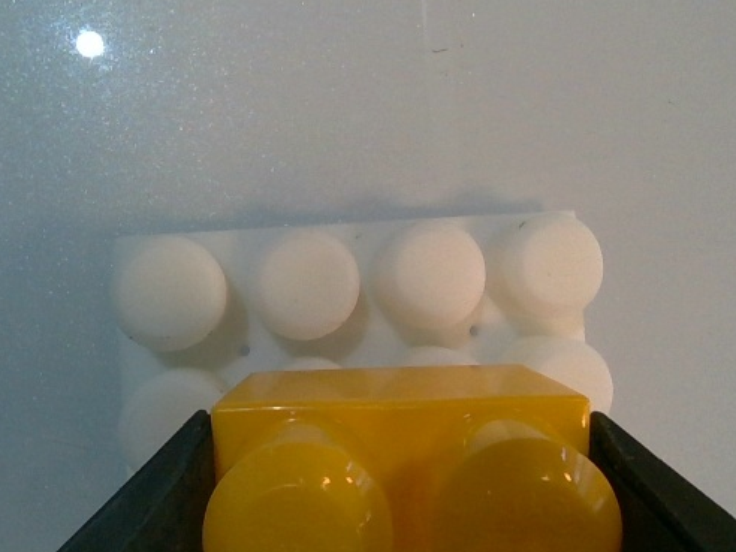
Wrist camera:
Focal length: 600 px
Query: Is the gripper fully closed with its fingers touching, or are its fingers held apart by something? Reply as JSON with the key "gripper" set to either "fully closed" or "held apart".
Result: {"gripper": "held apart"}
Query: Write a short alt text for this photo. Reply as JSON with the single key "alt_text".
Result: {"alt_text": "A yellow studded block between dark gripper fingers, above a white studded piece on a light grey surface"}
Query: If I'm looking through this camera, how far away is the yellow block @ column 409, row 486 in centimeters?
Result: The depth is 8.8 centimetres.
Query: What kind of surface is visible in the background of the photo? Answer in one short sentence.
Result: It is a plain, smooth, light grey surface with a slight sheen.
